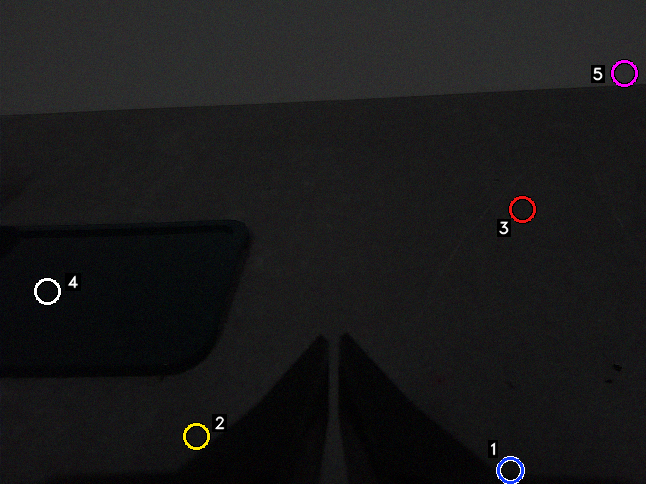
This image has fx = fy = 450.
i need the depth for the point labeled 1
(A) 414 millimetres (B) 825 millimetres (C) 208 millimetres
(C) 208 millimetres
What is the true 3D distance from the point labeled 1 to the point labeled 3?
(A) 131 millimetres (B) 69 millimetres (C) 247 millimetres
(C) 247 millimetres
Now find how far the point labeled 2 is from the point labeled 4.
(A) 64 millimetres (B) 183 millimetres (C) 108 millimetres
(B) 183 millimetres
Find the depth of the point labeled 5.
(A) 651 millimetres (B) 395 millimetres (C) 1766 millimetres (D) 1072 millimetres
(A) 651 millimetres
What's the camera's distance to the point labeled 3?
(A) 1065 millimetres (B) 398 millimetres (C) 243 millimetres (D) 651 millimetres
(B) 398 millimetres
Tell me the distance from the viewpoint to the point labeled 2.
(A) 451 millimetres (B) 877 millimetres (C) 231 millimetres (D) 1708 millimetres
(C) 231 millimetres
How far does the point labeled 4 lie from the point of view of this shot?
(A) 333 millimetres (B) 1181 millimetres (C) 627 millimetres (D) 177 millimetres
(A) 333 millimetres
